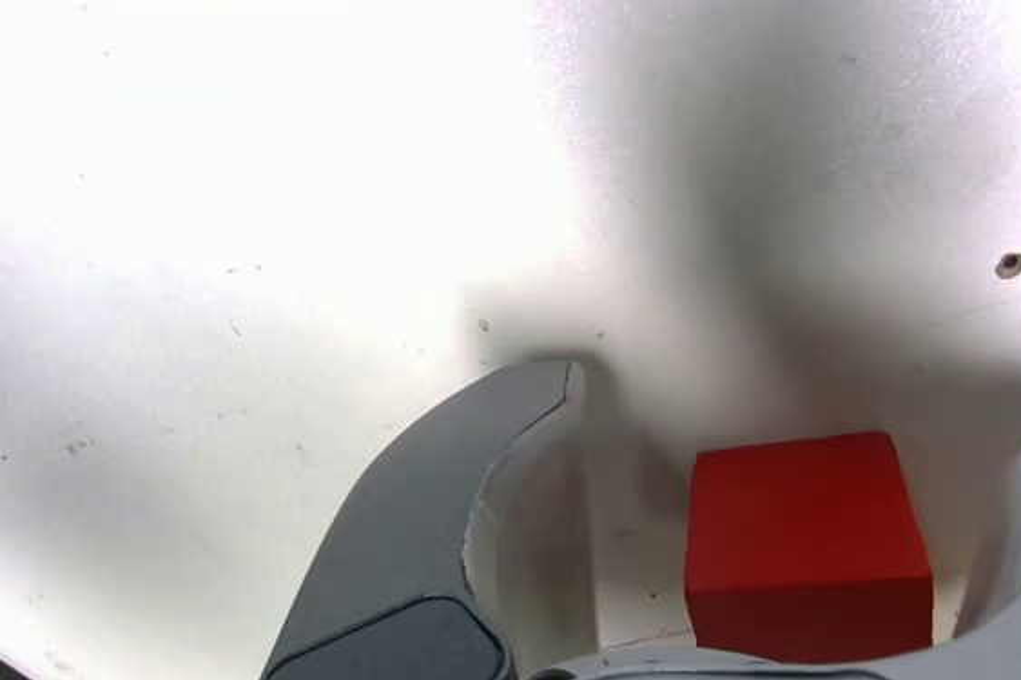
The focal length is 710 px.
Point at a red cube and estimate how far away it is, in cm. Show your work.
Location: (807, 546)
Endpoints: (686, 566), (924, 539)
Size in pixels = √((924 − 686)² + (566 − 539)²) = 240 px
Physical size ≈ 3.9 cm
Distance = focal length × physical size / size in pixels = 710 × 3.9 / 240 = 11.5 cm
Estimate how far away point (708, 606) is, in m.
0.118
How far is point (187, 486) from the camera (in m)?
0.190
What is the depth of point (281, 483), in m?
0.183
